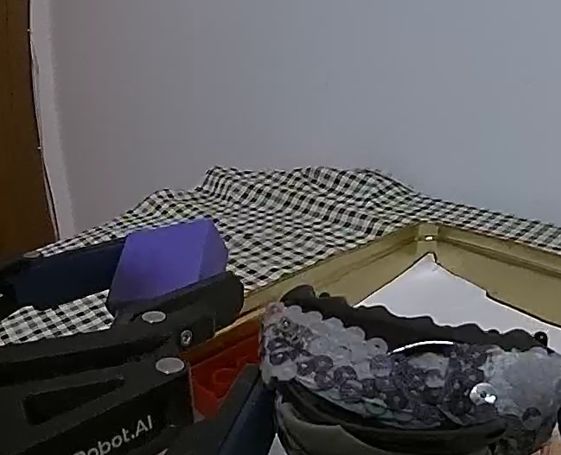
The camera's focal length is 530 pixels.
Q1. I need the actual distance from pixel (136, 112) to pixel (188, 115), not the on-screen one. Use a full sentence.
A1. Measured point to point, pixel (136, 112) and pixel (188, 115) are 0.205 m apart.

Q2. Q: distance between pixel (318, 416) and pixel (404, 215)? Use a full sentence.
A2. A straight line from pixel (318, 416) to pixel (404, 215) would be 0.545 m long.

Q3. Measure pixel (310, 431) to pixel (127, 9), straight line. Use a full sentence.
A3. The 3D distance between pixel (310, 431) and pixel (127, 9) comes to 1.099 m.

